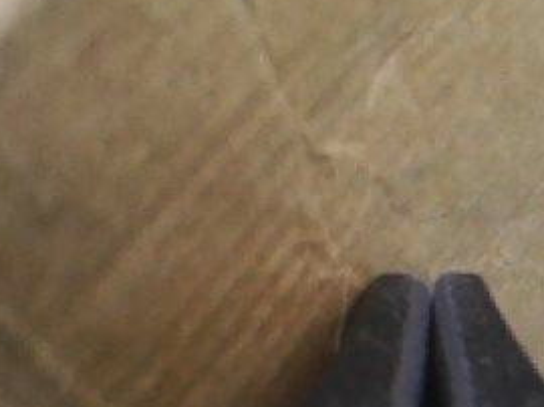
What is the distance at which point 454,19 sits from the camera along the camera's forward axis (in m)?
0.11

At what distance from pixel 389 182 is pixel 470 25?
0.070ft

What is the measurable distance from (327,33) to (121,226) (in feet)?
0.09

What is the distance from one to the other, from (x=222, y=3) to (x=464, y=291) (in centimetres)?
4.8

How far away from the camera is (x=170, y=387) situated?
0.10 m

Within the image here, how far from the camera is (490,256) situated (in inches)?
5.74

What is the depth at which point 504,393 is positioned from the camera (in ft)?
0.30

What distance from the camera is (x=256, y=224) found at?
3.80 inches

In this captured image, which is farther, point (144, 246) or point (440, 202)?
point (440, 202)

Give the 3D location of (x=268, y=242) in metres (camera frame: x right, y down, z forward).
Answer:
(0.000, 0.004, 0.099)

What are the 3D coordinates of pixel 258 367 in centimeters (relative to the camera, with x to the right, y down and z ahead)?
(-0.1, 1.6, 10.5)

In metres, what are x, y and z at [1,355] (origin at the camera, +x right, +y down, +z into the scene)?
(-0.020, 0.011, 0.080)

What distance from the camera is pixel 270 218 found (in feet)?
0.32

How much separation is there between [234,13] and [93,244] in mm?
22

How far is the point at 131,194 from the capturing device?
0.08 m

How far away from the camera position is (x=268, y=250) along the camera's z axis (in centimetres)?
10.0

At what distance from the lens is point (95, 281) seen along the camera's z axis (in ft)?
0.27

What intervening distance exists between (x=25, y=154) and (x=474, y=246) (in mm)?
81

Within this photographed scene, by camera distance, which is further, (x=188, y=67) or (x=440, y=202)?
(x=440, y=202)
